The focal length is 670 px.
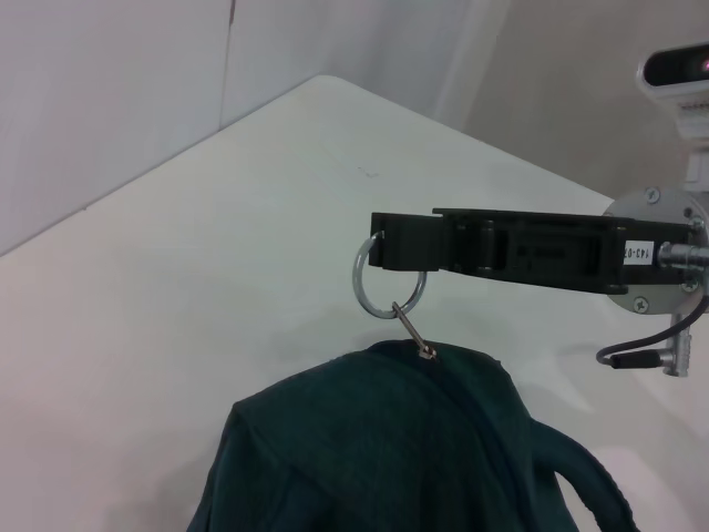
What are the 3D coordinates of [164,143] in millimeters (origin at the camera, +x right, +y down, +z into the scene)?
(-154, -106, 573)

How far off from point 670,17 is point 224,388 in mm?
1251

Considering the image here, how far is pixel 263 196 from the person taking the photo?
1.930 ft

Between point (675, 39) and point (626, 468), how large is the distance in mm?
1121

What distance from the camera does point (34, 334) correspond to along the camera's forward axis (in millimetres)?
429

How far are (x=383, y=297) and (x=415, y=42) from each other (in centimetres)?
61.0

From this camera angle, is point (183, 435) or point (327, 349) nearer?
point (183, 435)

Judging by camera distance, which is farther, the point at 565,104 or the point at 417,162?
the point at 565,104

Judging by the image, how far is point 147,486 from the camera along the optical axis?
37.2 cm

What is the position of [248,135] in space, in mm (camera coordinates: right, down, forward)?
(-95, -129, 652)

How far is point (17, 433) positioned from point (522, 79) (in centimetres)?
132.5

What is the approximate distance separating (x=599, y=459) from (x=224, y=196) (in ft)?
1.16

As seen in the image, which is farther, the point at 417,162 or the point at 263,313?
the point at 417,162

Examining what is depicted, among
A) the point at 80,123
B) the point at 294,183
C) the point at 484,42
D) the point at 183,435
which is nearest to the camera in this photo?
the point at 183,435

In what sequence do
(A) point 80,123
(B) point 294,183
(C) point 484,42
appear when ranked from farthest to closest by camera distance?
(C) point 484,42, (B) point 294,183, (A) point 80,123

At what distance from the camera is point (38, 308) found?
44.4 centimetres

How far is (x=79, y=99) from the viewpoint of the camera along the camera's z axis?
45.6 cm

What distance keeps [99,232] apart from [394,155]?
309mm

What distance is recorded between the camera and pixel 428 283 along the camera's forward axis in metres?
0.56

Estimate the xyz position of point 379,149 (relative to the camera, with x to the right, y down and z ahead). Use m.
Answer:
(0.033, -0.123, 0.691)

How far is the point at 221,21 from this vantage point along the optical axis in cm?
55.4

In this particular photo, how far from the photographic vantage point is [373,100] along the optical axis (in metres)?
0.76

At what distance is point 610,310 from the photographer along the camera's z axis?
23.17 inches
